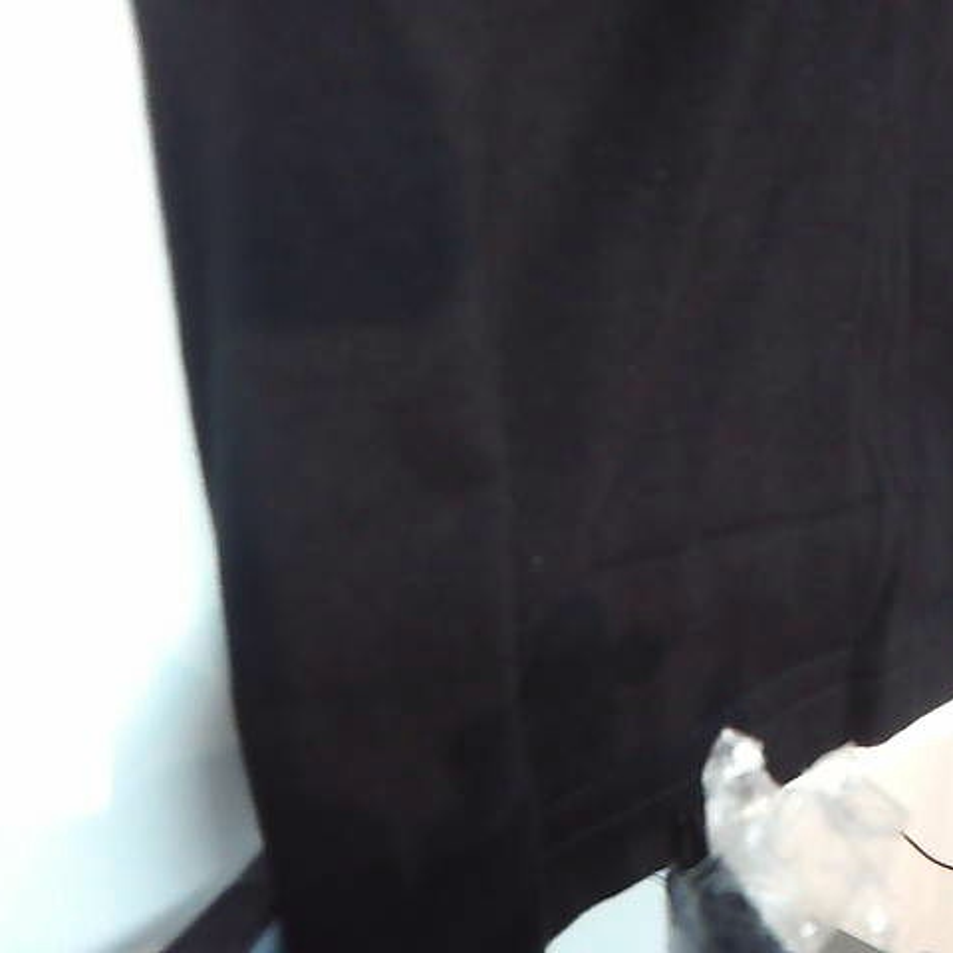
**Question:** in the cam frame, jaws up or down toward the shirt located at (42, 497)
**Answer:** up

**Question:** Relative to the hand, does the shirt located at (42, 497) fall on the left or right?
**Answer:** left

